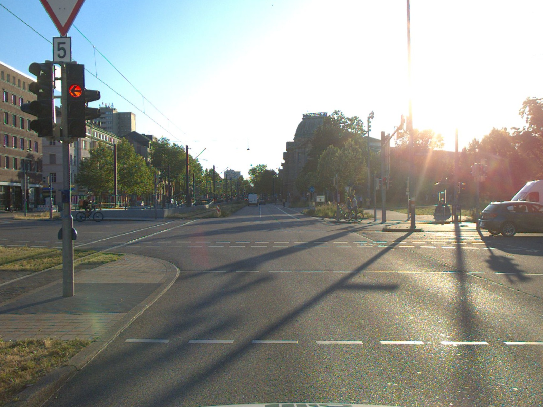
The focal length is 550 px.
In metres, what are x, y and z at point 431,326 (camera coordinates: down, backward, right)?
(1.43, -6.67, 1.96)

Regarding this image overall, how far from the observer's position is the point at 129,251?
1643 centimetres

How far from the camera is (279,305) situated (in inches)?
312

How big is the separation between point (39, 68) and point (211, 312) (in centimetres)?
445

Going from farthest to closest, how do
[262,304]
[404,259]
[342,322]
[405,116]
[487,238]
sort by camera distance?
1. [405,116]
2. [487,238]
3. [404,259]
4. [262,304]
5. [342,322]

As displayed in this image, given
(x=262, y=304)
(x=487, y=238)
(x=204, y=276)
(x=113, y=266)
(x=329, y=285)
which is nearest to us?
(x=262, y=304)

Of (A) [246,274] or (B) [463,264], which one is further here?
(B) [463,264]

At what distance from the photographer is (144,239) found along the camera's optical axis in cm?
2163

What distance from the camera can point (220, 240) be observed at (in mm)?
20367

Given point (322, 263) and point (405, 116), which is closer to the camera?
point (322, 263)

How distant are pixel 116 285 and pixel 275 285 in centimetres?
281

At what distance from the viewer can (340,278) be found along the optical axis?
1092cm

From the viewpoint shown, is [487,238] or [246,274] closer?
[246,274]

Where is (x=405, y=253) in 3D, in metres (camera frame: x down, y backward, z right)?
(1.37, -15.48, 3.80)

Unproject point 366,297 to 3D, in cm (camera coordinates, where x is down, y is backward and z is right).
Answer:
(143, -871, 151)

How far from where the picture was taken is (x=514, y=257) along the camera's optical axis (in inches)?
599

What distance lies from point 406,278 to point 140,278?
5.21 m

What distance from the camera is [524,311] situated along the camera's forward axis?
761cm

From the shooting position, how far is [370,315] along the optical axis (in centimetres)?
730

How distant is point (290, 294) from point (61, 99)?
4.68 metres

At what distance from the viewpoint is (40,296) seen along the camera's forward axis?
8.65 meters

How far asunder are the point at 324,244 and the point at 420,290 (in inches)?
373

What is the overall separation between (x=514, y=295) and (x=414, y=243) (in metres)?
10.2
